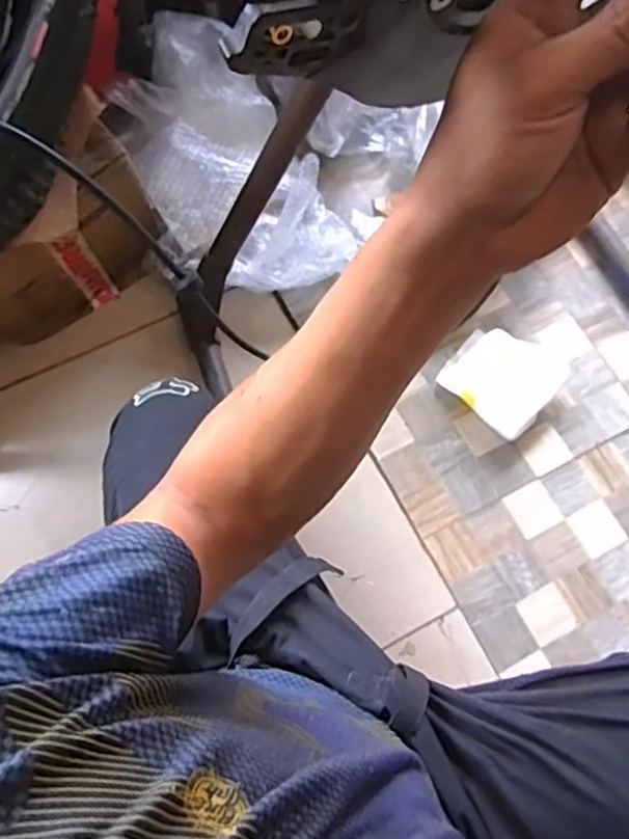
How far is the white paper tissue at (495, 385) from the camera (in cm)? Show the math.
Opposite edges: (465, 341), (544, 407)
Physical span ≈ 15.5 cm
Span in pixels = √((544 − 465)² + (407 − 341)²) = 103 px
Focal length ≈ 670 px
Depth = focal length × physical span ÷ span in pixels = 670 × 15.5 ÷ 103 = 100.8 cm
